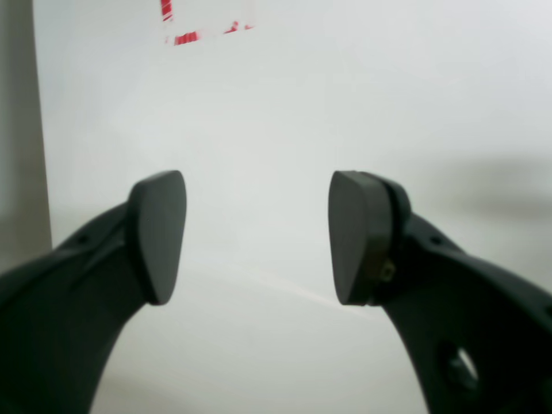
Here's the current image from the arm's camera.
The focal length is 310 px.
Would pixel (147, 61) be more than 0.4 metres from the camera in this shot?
nope
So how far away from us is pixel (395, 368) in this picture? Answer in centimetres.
It's about 23.5 centimetres away.
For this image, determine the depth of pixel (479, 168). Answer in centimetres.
22.6 centimetres.
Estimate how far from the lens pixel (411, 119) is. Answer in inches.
I'd estimate 9.4 inches.
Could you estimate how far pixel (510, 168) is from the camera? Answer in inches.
It's about 8.7 inches away.
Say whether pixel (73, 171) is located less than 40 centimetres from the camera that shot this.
yep
